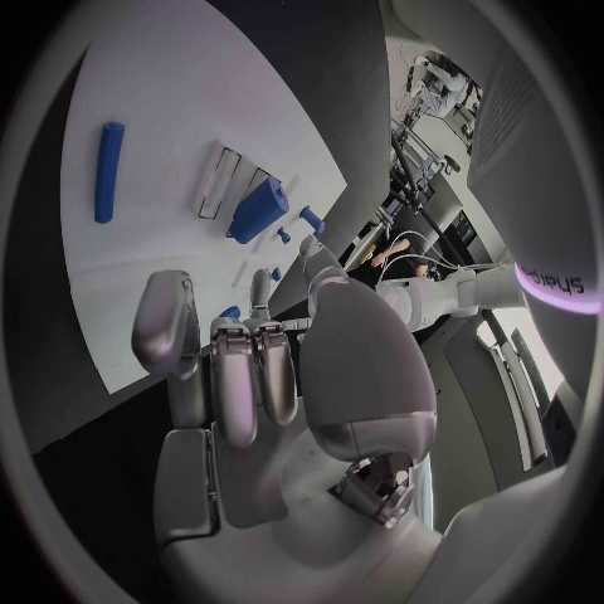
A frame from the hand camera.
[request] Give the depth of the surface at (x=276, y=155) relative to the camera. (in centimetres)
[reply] 15.4 centimetres or so.
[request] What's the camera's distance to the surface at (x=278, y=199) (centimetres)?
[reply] Close to 14.2 centimetres.
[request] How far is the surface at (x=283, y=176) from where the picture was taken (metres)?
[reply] Around 0.184 metres.
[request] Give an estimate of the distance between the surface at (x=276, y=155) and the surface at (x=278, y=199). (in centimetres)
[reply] Straight line: 5.2 centimetres.
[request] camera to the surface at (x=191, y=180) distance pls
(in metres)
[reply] It's roughly 0.109 metres from the lens.
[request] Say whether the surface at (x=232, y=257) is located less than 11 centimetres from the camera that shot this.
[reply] nope
